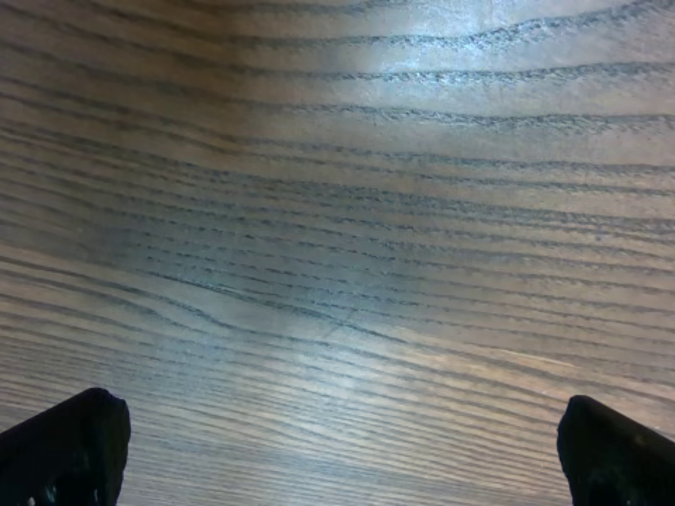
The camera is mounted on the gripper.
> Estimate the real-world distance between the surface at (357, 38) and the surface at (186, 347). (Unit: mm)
116 millimetres
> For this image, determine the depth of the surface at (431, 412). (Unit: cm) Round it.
18 centimetres
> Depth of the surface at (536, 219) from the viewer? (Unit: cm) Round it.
14 centimetres
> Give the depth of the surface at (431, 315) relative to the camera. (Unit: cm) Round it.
16 centimetres
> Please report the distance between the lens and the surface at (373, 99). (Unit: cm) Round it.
13 centimetres
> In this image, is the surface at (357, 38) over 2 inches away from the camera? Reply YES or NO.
YES
